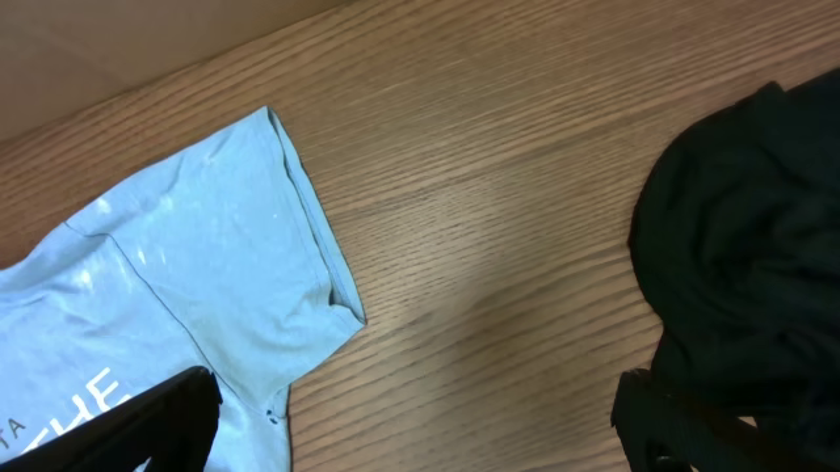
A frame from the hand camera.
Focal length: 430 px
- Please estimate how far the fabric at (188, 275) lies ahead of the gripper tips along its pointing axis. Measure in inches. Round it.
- about 8 in
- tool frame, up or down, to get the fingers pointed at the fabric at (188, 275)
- down
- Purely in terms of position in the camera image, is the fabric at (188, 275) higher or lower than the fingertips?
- higher
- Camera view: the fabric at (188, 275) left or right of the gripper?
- left
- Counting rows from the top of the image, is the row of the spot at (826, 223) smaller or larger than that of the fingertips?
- smaller
